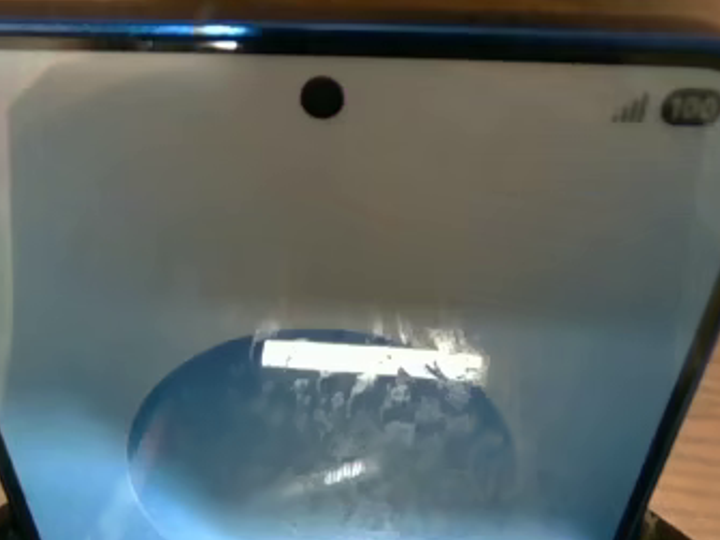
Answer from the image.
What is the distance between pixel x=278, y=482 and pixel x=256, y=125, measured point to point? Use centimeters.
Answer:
Somewhere around 4.3 centimeters.
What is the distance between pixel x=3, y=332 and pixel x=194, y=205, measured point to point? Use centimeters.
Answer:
Somewhere around 2.7 centimeters.
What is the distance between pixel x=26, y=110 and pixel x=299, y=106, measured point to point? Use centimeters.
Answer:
Somewhere around 2.6 centimeters.
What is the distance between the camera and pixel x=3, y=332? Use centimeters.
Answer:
7.5 centimeters or so.
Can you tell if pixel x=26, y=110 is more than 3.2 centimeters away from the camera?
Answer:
yes
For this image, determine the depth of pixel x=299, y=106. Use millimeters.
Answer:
It's about 65 millimeters away.
